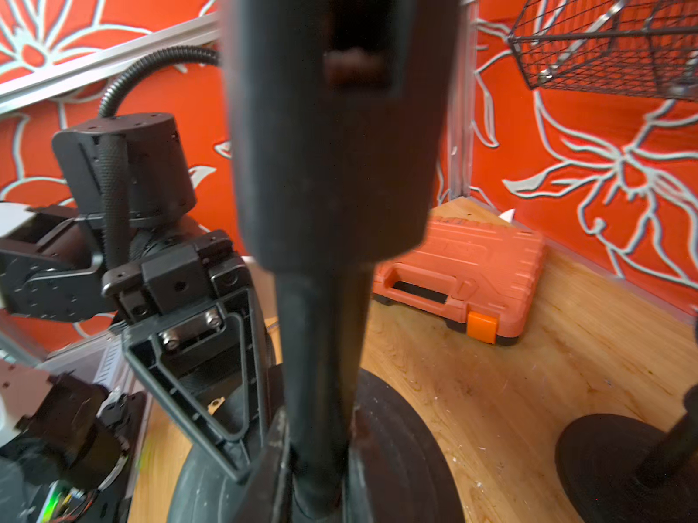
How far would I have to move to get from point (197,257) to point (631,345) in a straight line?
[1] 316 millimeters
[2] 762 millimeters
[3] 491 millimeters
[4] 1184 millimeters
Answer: [3]
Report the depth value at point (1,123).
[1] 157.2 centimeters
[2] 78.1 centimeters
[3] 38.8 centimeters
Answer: [3]
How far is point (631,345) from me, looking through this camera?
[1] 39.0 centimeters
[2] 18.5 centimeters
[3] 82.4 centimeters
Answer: [1]
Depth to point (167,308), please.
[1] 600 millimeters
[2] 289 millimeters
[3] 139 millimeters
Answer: [3]
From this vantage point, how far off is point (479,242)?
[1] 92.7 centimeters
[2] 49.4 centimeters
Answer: [2]
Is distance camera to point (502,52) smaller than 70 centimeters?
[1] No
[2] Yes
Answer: [2]
